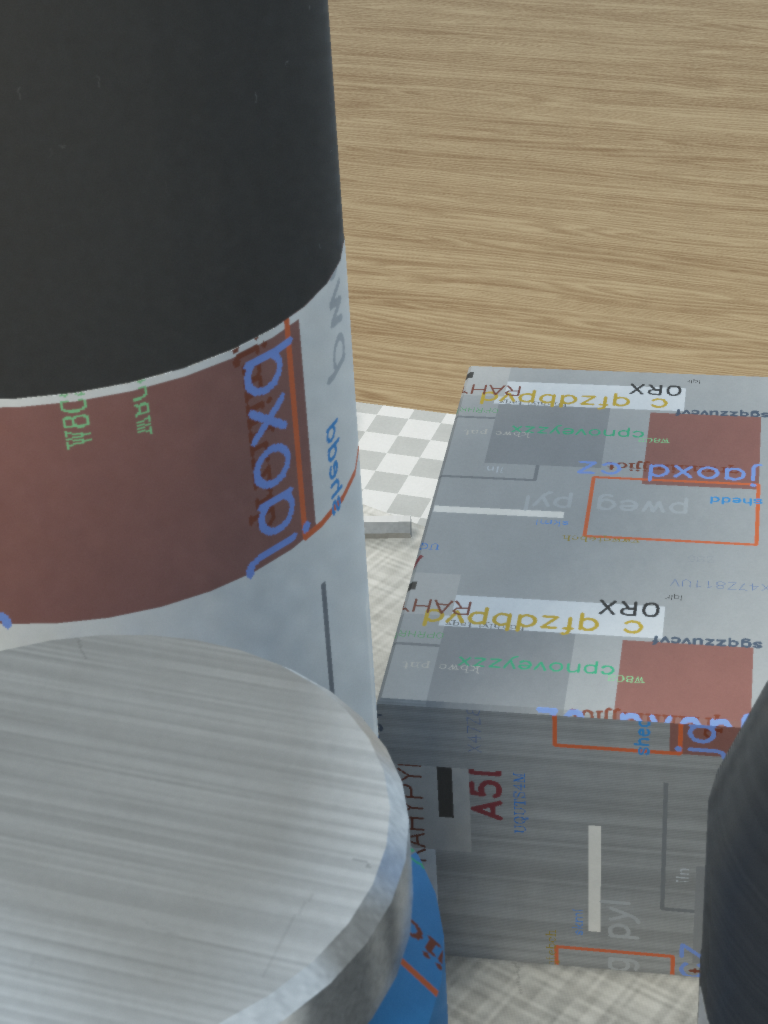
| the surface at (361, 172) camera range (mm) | 2543 |
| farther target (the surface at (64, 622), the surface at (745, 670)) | surface at (745, 670) |
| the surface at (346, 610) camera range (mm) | 328 |
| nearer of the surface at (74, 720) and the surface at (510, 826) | surface at (74, 720) |
